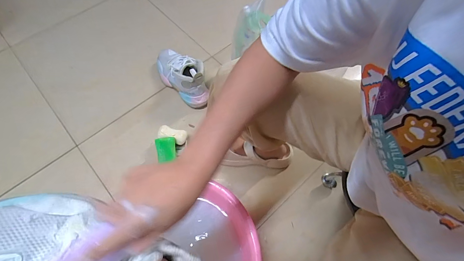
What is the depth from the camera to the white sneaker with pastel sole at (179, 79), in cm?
88.9
